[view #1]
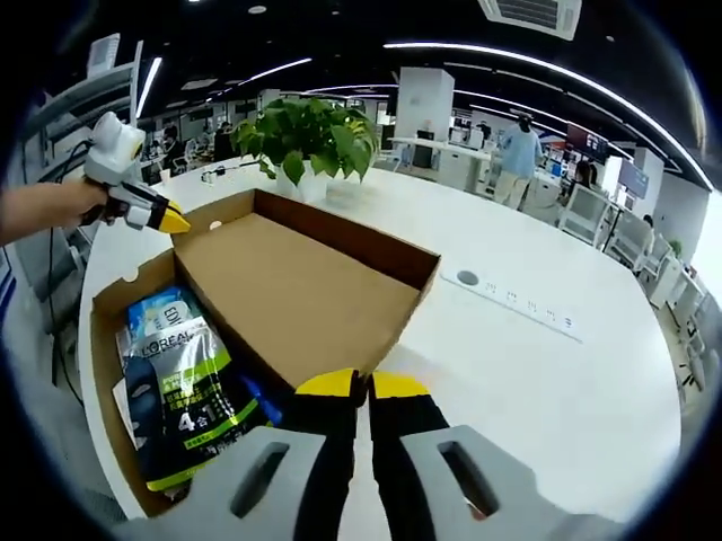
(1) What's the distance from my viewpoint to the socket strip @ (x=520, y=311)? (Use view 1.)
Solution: about 31.6 centimetres
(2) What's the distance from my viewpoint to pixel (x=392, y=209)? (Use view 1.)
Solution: about 61.8 centimetres
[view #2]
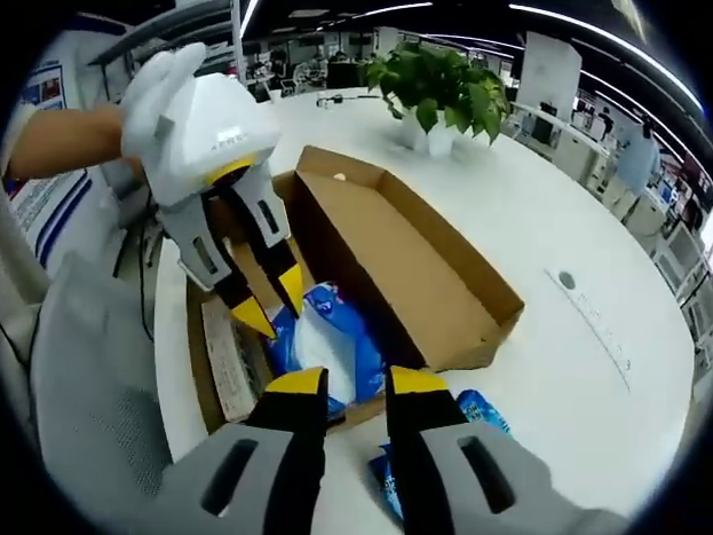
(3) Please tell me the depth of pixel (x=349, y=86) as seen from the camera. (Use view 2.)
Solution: about 217.1 centimetres
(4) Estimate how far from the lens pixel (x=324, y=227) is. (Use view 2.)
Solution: about 25.4 centimetres
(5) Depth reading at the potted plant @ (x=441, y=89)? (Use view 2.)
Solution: about 38.0 centimetres
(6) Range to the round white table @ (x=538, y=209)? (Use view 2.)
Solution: about 41.3 centimetres
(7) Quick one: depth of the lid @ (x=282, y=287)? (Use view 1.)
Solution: about 20.7 centimetres
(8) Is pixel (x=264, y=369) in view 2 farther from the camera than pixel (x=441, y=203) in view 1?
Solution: no
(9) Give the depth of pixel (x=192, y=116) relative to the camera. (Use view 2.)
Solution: about 7.3 centimetres
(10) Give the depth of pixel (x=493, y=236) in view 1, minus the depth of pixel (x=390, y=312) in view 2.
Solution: 35.8 centimetres
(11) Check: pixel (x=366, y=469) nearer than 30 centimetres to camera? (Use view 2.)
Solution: yes
